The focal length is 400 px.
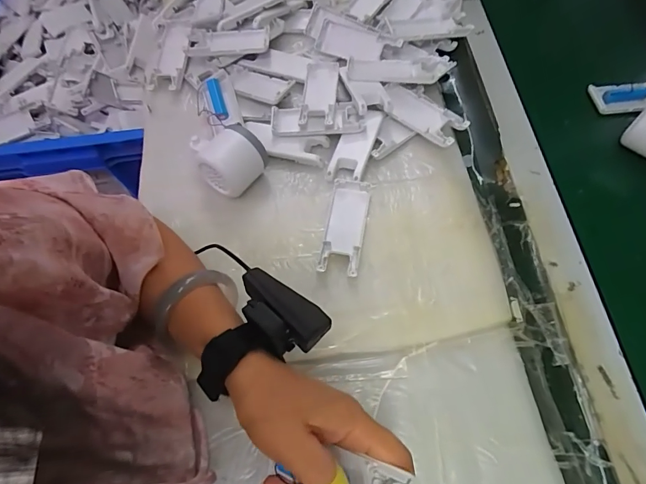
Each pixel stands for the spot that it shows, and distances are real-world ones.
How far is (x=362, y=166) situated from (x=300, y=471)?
11.92 inches

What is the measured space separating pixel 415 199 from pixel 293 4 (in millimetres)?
333

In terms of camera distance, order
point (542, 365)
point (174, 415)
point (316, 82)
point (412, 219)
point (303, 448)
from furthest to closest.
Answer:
point (316, 82), point (412, 219), point (542, 365), point (174, 415), point (303, 448)

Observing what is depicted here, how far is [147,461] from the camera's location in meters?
0.263

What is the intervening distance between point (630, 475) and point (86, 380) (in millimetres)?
399

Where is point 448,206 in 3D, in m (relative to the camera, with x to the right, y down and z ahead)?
(0.128, -0.036, 0.412)

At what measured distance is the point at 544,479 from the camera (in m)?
0.311

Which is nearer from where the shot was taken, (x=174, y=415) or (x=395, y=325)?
(x=174, y=415)

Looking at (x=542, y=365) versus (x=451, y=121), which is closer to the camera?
(x=542, y=365)

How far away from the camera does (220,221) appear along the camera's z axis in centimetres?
41.0

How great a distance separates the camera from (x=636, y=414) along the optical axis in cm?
33.4

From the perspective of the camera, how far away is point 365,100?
438 mm

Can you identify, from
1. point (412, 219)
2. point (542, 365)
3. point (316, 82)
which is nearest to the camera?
point (542, 365)

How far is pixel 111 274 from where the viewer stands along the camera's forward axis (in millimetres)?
299

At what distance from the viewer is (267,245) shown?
39.4cm

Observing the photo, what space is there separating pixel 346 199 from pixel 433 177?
0.098 m

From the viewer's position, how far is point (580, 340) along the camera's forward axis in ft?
1.181

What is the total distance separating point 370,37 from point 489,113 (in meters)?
0.168

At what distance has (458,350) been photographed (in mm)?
352

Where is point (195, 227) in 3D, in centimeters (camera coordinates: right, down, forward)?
(-13.2, -1.4, 40.8)

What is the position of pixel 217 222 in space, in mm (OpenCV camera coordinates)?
(-109, -20, 409)

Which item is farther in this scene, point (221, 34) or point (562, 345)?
point (221, 34)

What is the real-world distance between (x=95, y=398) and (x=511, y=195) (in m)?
0.413
